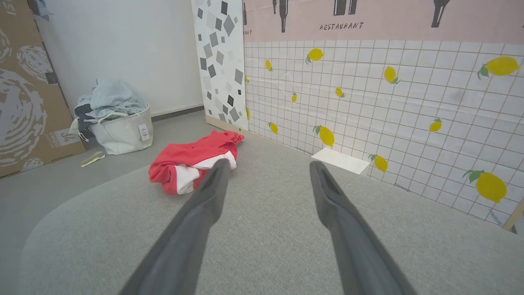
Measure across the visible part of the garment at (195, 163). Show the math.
Real size ≈ 16.3 cm
Opposite edges: (149, 178), (236, 150)
Apparent size = sqrt((236 - 149)^2 + (178 - 150)^2) = 91 px
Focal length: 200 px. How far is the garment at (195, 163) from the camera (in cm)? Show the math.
Distance from the camera = focal length * real size / apparent size = 200 * 16.3 / 91 = 35.8 cm
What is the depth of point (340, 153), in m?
0.962
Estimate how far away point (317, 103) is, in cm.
97.0
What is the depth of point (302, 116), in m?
1.051
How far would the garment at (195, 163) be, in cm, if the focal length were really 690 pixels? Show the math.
Distance from the camera = focal length * real size / apparent size = 690 * 16.3 / 91 = 123.6 cm
